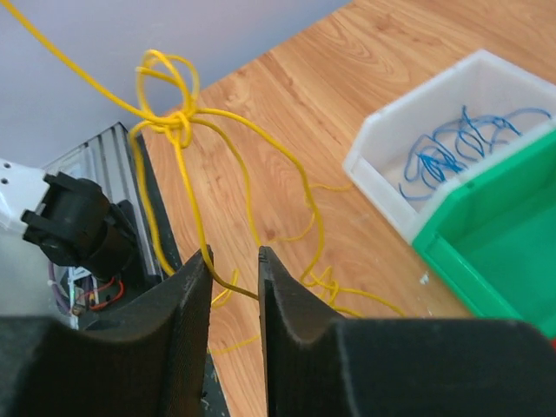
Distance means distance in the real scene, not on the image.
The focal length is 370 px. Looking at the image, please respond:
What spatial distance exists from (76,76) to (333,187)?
1.530 ft

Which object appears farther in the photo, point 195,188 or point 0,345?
point 195,188

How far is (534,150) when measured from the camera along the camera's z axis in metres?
0.318

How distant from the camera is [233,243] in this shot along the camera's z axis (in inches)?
18.00

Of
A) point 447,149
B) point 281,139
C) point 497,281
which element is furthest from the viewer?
point 281,139

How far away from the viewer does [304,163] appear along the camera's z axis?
49.1cm

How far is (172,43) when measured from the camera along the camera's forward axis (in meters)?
0.624

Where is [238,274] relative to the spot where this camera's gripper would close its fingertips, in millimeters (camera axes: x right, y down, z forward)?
(-30, 57, 283)

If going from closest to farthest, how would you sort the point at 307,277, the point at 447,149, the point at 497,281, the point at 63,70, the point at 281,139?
the point at 497,281
the point at 307,277
the point at 447,149
the point at 281,139
the point at 63,70

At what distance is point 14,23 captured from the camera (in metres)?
0.510

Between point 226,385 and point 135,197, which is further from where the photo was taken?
point 135,197

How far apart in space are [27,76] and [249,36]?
37.8 centimetres

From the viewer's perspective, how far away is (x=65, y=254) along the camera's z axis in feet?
1.247

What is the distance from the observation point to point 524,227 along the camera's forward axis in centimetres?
36.4

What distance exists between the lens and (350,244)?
0.410 m

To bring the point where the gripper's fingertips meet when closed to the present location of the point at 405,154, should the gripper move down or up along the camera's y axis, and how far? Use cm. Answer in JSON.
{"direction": "up", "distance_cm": 8.2}

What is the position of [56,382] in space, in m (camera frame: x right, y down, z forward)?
(-0.021, 0.017, 0.034)

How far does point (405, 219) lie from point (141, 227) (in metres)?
0.353

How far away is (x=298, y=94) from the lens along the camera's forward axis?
1.871ft

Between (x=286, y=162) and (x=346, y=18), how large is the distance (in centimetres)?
31.2

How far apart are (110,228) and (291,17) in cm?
49.4

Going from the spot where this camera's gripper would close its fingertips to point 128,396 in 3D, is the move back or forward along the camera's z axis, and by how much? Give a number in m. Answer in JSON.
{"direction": "back", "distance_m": 0.097}

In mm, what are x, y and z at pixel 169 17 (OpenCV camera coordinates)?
(-177, -312, 594)

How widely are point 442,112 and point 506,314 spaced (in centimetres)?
23.0

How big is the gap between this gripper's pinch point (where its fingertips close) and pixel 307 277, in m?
0.266

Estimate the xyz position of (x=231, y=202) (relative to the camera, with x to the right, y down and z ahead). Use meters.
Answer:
(-0.062, -0.008, 0.494)

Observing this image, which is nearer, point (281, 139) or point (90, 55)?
point (281, 139)
